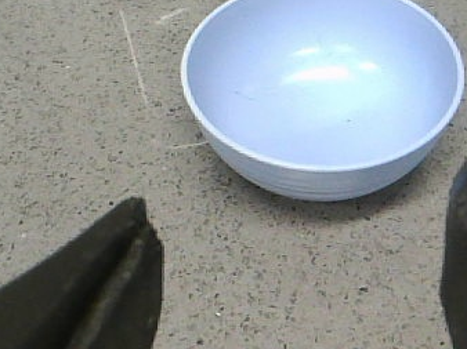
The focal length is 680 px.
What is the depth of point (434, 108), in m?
0.33
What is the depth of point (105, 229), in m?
0.10
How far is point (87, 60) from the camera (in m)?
0.40
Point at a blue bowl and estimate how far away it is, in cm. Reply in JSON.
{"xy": [322, 82], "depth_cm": 37.6}
